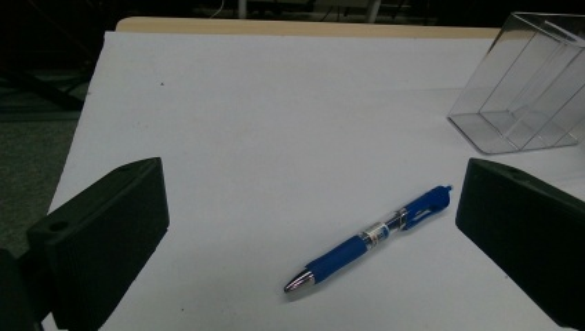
From where the picture was taken, pixel x=185, y=90 is about 26.7 cm away.
The distance between the lens and pixel x=127, y=253 is 7.1 cm.
Of the two, pixel x=375, y=156 and pixel x=197, y=79, the one nearest the camera is pixel x=375, y=156.
Along the camera's viewing axis, pixel x=351, y=272 is 17.0 cm out.
From the lens, pixel x=381, y=28 is about 46.9 cm away.
In the real scene, pixel x=127, y=253 and pixel x=375, y=156 are separated by 20.2 cm, point to point.
